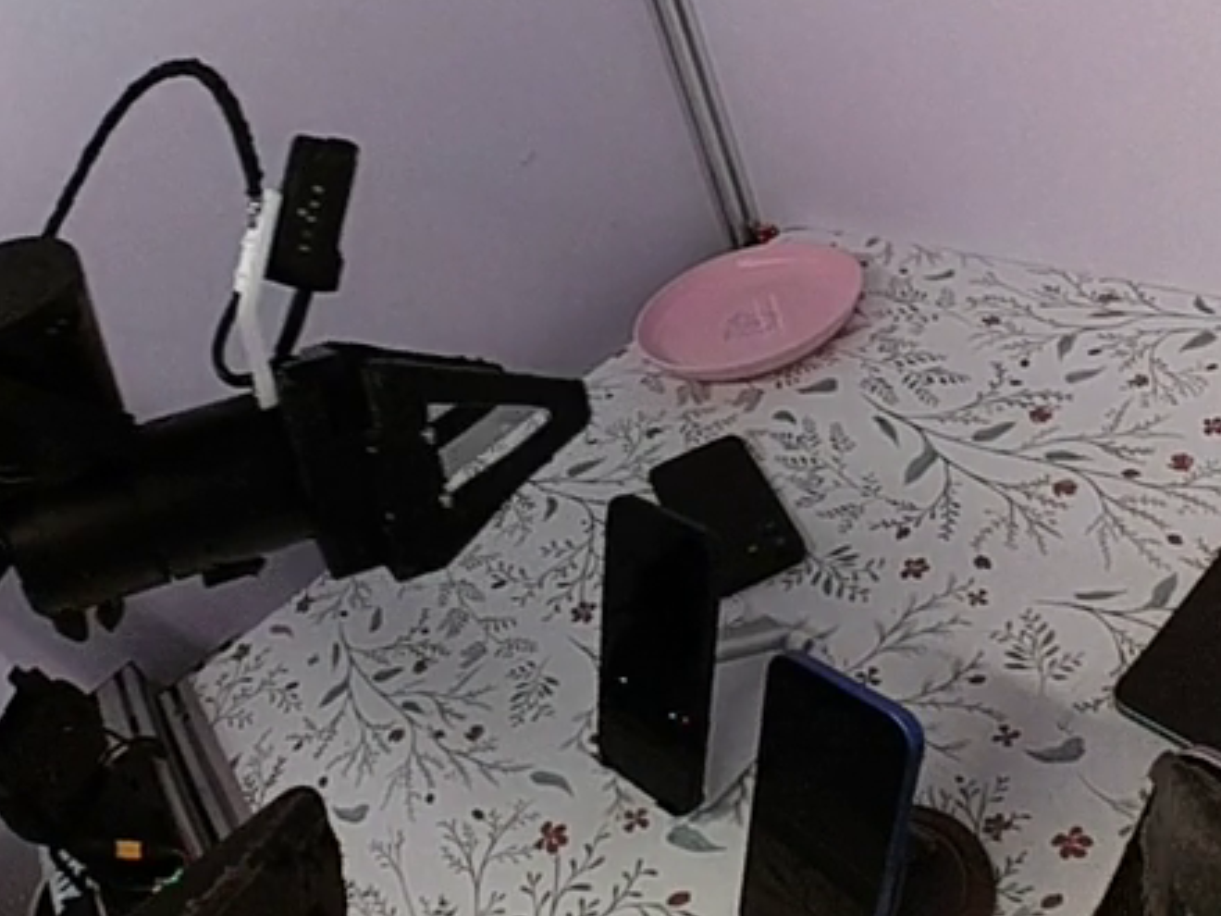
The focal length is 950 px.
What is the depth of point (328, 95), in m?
0.690
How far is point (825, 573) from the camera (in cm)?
54.7
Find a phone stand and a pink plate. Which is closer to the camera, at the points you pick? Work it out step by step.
Phone stand: at (944, 906), depth ≈ 34.3 cm
Pink plate: at (747, 312), depth ≈ 82.9 cm
Comparison: 34.3 < 82.9
Answer: phone stand
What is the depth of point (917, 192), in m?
0.817
